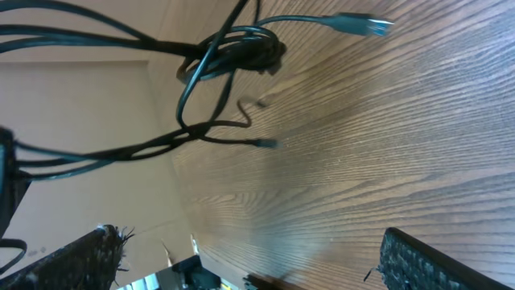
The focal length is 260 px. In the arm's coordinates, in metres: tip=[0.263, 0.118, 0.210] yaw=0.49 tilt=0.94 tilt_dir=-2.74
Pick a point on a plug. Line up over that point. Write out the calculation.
Plug: pixel (352, 23)
Where the gripper would land: (468, 132)
Error right in the picture ≈ -0.125 m
Error up in the picture ≈ 0.091 m
Picture right, in the arm's axes = (cos(yaw), sin(yaw)) = (cos(0.49), sin(0.49)) = (0.882, 0.471)
Picture up, in the arm's axes = (-sin(yaw), cos(yaw)) = (-0.471, 0.882)
Move = error right * picture right + error up * picture up = -0.125 * (0.882, 0.471) + 0.091 * (-0.471, 0.882) = (-0.153, 0.021) m
Goal = tip + move = (0.263, 0.118) + (-0.153, 0.021) = (0.110, 0.139) m
Length of the move = sqrt((-0.153)^2 + 0.021^2) = 0.154 m
Lined up before the move (within 0.02 m)? 0.154 >= 0.02, so no
